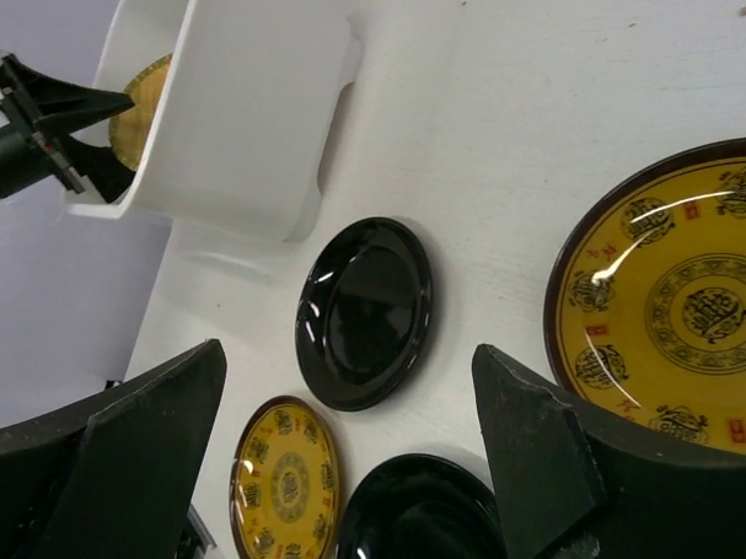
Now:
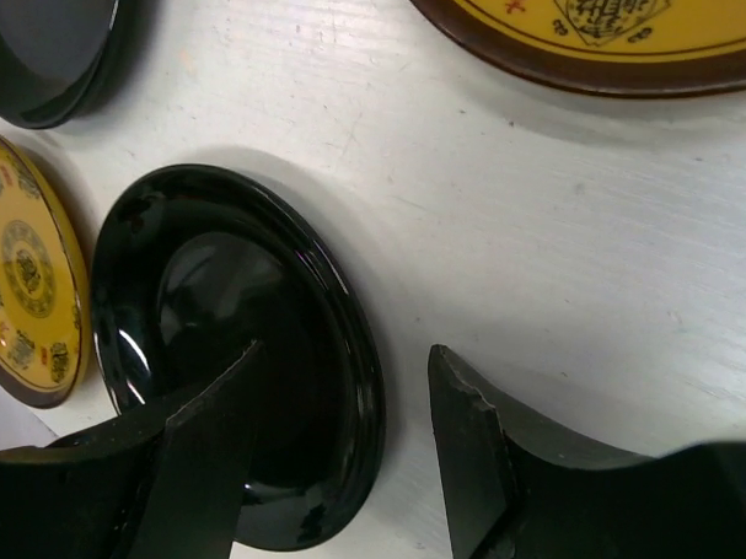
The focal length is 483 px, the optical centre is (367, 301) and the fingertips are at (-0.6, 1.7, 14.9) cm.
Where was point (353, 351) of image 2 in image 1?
out of view
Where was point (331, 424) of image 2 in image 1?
out of view
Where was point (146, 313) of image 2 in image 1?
[378, 540]
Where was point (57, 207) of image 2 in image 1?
[331, 452]
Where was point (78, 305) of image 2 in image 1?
[326, 521]
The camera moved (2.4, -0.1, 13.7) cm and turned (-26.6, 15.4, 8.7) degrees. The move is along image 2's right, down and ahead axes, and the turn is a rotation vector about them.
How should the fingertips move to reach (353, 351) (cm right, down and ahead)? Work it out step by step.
Match in image 1: out of view, so can't triangulate
Depth ≈ 14.6 cm
Right of the camera = (x − centre x) × depth ÷ focal length = (353 − 367) × 14.6 ÷ 483 = -0.4 cm
Down from the camera = (y − centre y) × depth ÷ focal length = (351 − 301) × 14.6 ÷ 483 = 1.5 cm
Offset = (right, down, depth) − fingertips = (-0.4, 1.5, 14.6) − (-0.6, 1.7, 14.9) = (0.2, -0.2, -0.3) cm
If I closed now, would that point be between the fingertips? yes
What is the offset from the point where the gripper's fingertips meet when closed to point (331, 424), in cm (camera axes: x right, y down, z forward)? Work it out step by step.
Match in image 1: out of view, so can't triangulate
Depth ≈ 16.6 cm
Right of the camera = (x − centre x) × depth ÷ focal length = (331 − 367) × 16.6 ÷ 483 = -1.2 cm
Down from the camera = (y − centre y) × depth ÷ focal length = (424 − 301) × 16.6 ÷ 483 = 4.2 cm
Offset = (right, down, depth) − fingertips = (-1.2, 4.2, 16.6) − (-0.6, 1.7, 14.9) = (-0.6, 2.5, 1.7) cm
If I closed now, would that point be between the fingertips? no
